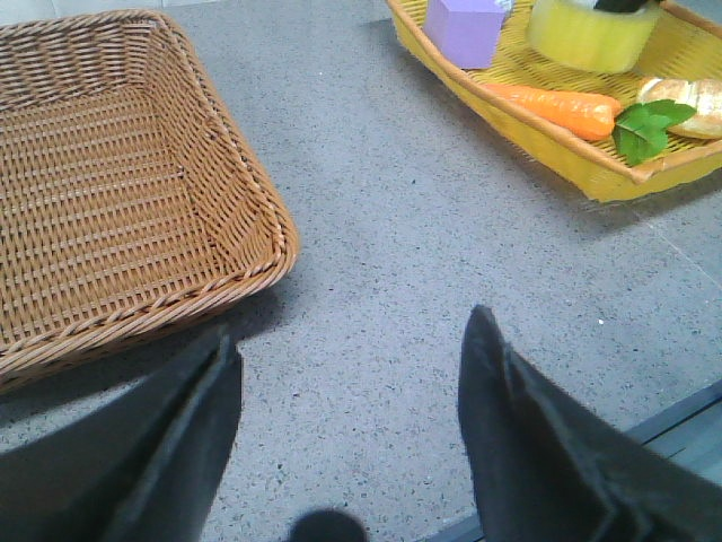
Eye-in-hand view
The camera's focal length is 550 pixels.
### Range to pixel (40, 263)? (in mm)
~361 mm

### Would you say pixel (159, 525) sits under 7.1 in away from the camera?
yes

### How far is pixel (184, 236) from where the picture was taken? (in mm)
~387 mm

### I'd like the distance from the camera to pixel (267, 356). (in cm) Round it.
~34 cm

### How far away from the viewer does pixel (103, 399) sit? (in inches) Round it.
~12 in

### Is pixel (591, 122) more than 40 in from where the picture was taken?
no

